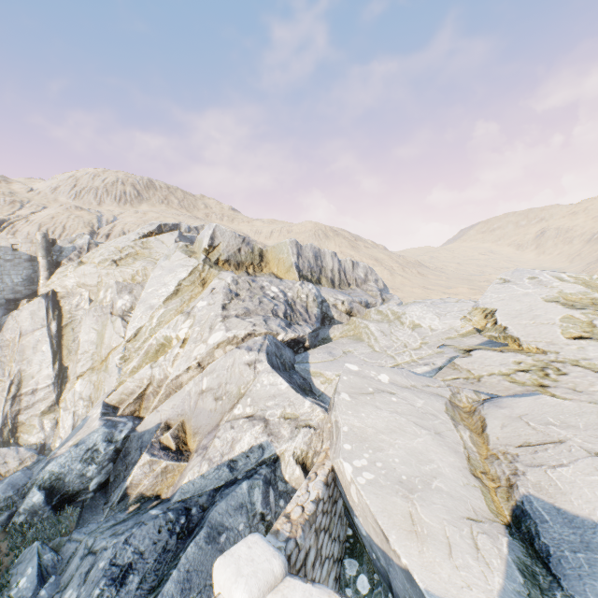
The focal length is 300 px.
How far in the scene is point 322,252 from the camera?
2700cm

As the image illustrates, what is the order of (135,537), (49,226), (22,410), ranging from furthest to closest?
(49,226), (22,410), (135,537)

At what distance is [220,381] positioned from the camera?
10336 mm

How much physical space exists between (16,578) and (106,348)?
1651 centimetres

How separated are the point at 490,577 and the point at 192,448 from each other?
26.4 feet

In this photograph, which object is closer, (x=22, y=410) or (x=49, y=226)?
(x=22, y=410)

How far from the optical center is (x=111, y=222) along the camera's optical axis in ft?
223

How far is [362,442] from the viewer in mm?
5762

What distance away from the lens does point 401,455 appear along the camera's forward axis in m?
5.43

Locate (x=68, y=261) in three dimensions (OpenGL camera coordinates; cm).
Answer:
(-2334, 383, -3030)

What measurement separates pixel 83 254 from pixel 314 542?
1411 inches

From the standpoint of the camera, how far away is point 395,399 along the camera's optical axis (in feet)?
21.8

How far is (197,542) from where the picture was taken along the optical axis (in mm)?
5395

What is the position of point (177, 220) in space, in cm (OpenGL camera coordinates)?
(-3050, 1990, -7538)

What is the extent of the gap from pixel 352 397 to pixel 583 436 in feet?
12.6

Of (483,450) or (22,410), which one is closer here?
(483,450)

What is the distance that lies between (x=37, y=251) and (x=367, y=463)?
36471 mm

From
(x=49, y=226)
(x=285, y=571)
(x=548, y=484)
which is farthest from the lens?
(x=49, y=226)

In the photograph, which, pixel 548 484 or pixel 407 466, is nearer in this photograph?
pixel 548 484

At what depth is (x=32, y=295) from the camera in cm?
2895

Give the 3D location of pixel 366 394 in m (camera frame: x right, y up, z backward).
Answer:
(1.55, -2.19, -6.84)

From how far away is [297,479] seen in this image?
270 inches

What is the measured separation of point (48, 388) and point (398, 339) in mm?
27839
